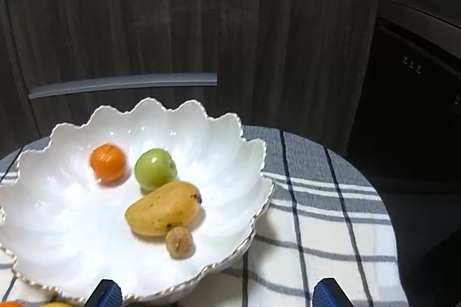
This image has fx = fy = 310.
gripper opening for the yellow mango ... 41 mm
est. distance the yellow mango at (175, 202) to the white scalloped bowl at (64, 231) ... 133 mm
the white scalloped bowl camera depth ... 306 mm
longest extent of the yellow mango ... 76 mm
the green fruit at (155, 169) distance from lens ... 323 mm
